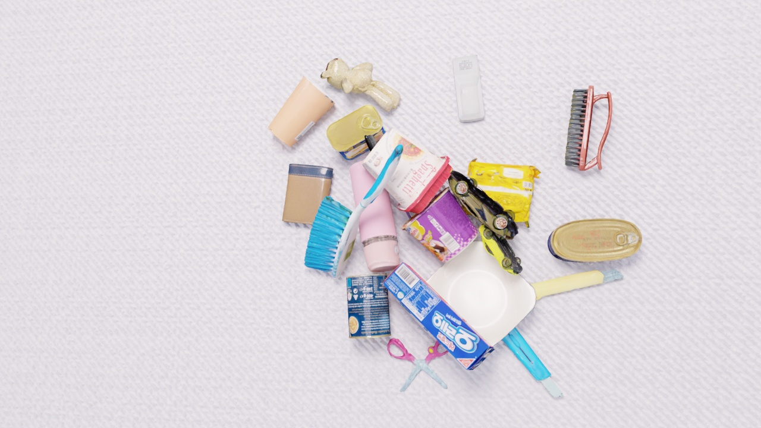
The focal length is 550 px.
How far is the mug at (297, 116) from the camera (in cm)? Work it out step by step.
Edges: (319, 90), (277, 138)
Physical span across the view: about 12.4 cm
Span in pixels = sqrt((319 - 277)^2 + (138 - 90)^2) = 64 px
Distance = focal length * physical span / span in pixels = 550 * 12.4 / 64 = 106.6 cm
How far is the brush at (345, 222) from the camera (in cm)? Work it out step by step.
Edges: (400, 144), (331, 275)
Physical span across the view: about 25.1 cm
Span in pixels = sqrt((400 - 331)^2 + (275 - 144)^2) = 148 px
Distance = focal length * physical span / span in pixels = 550 * 25.1 / 148 = 93.3 cm
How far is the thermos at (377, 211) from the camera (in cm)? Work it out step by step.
Edges: (361, 162), (380, 272)
Physical span across the view: about 20.4 cm
Span in pixels = sqrt((380 - 361)^2 + (272 - 162)^2) = 112 px
Distance = focal length * physical span / span in pixels = 550 * 20.4 / 112 = 100.2 cm
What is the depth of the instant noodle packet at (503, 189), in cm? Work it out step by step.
Edges: (466, 174), (533, 189)
Physical span across the view: about 12.4 cm
Span in pixels = sqrt((533 - 466)^2 + (189 - 174)^2) = 69 px
Distance = focal length * physical span / span in pixels = 550 * 12.4 / 69 = 98.8 cm
